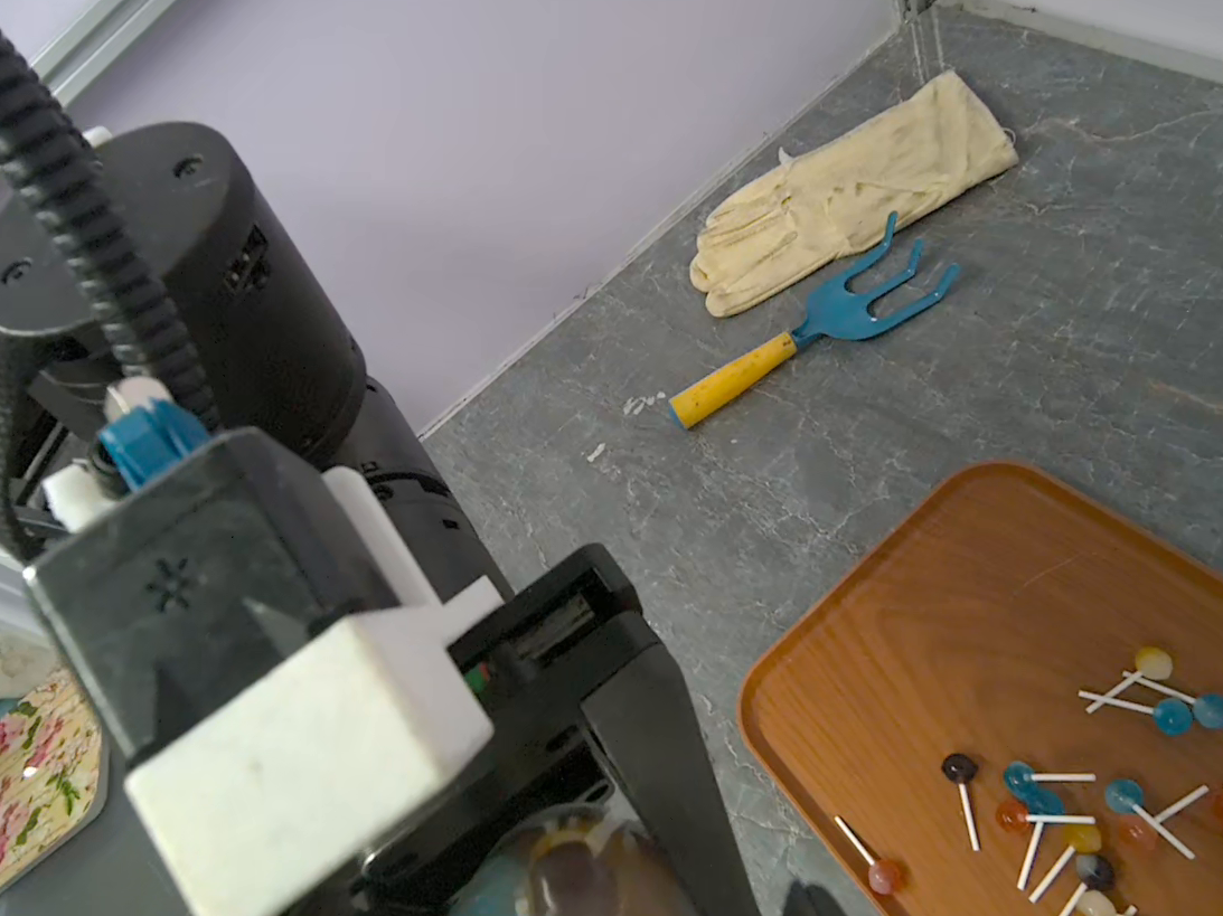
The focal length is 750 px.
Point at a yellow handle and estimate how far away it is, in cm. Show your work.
Location: (696, 405)
Opposite edges: (677, 416), (792, 339)
Apparent span = √((792 - 677)² + (416 - 339)²) = 138 px
Physical span ≈ 9.9 cm
Depth = focal length × physical span / apparent span = 750 × 9.9 / 138 = 53.8 cm
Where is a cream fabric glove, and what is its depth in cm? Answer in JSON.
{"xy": [800, 218], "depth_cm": 61.8}
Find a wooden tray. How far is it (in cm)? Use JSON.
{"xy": [1009, 601], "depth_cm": 40.9}
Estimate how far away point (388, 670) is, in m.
0.08
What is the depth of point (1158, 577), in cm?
38.0
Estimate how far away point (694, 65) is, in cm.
68.8
